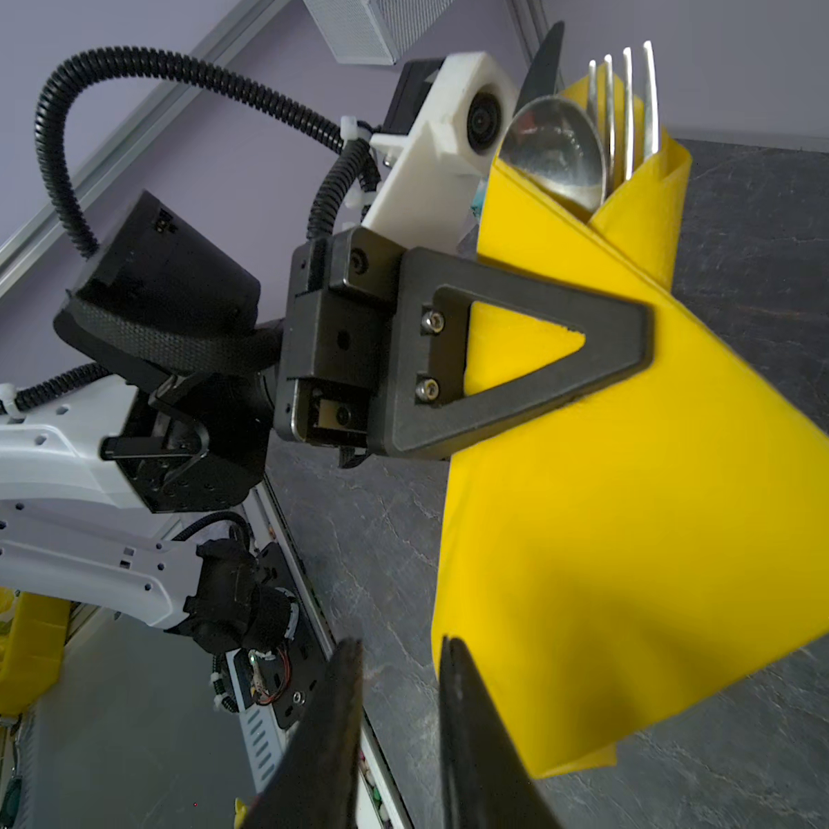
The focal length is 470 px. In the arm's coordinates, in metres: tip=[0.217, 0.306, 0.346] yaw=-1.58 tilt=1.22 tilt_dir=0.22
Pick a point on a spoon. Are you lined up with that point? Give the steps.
Spoon: at (554, 154)
Spot straight below the gripper: (649, 759)
Gap right in the image ≈ 0.062 m, after correcting for the viewing angle (in raw pixels, the point is left of the landing spot)
Gap up in the image ≈ 0.118 m
Image right, in the arm's axes = (cos(yaw), sin(yaw)) = (cos(-1.58), sin(-1.58)) = (-0.009, -1.000)
Image up, in the arm's axes = (-sin(yaw), cos(yaw)) = (1.000, -0.009)
Move = gap right × image right + gap up × image up = 0.062 × (-0.009, -1.000) + 0.118 × (1.000, -0.009) = (0.117, -0.063) m
Target = tip + move = (0.217, 0.306) + (0.117, -0.063) = (0.334, 0.243) m
Length of the move = √(0.117² + (-0.063)²) = 0.133 m
Lined up (within 0.02 m)? 0.133 ≥ 0.02, so no
